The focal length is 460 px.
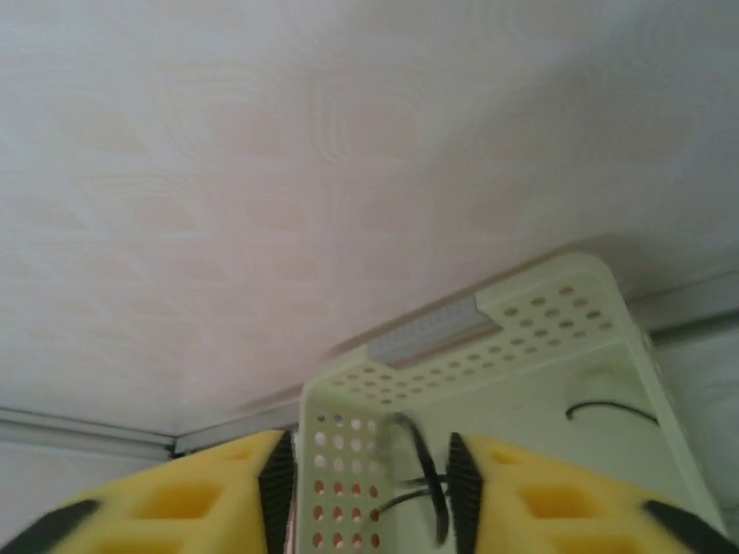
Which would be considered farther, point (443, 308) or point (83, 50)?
point (443, 308)

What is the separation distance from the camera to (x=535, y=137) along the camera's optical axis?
0.157 meters

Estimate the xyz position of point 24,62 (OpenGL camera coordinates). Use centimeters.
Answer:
(-9.7, 6.2, -12.8)

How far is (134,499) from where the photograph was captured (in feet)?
0.213

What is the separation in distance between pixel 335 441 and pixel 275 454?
0.248m

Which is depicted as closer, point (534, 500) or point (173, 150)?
point (534, 500)

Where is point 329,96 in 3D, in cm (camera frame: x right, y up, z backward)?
(-1.2, 5.7, -14.0)

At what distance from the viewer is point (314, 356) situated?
346 mm

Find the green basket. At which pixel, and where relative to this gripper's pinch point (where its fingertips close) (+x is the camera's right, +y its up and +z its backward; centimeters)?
(520,312), offset (7.6, 1.9, -13.9)

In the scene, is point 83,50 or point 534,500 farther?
point 83,50

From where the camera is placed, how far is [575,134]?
15.6cm

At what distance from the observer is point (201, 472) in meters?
0.073

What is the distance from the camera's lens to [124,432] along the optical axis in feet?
2.007

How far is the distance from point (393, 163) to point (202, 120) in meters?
0.066

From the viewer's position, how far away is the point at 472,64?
131 mm

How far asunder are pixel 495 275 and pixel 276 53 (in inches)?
6.24

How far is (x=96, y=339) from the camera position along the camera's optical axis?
315mm

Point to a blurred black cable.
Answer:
(430, 485)

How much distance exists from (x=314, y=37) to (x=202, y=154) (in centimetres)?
6.1
